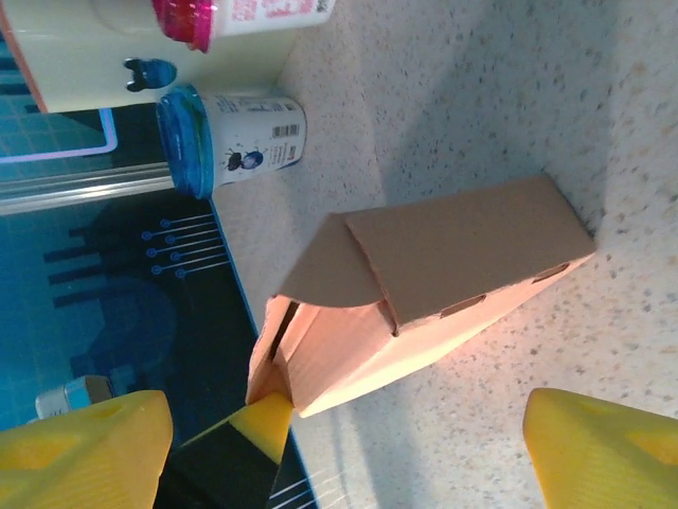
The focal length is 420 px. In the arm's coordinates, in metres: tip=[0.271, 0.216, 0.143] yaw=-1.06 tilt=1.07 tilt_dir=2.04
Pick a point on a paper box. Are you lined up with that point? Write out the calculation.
Paper box: pixel (392, 285)
Going straight down, the gripper lands at: (663, 278)
Offset right in the picture ~ -0.030 m
Offset up in the picture ~ 0.010 m
Picture right, in the arm's axes = (cos(yaw), sin(yaw)) = (cos(-1.06), sin(-1.06)) = (0.489, -0.872)
Picture up, in the arm's axes = (-sin(yaw), cos(yaw)) = (0.872, 0.489)
Move = offset right * picture right + offset up * picture up = -0.030 * (0.489, -0.872) + 0.010 * (0.872, 0.489) = (-0.006, 0.031) m
Goal = tip + move = (0.271, 0.216) + (-0.006, 0.031) = (0.265, 0.247) m
Length of the move = sqrt((-0.006)**2 + 0.031**2) = 0.032 m
Lined up (within 0.02 m)? 0.032 >= 0.02, so no
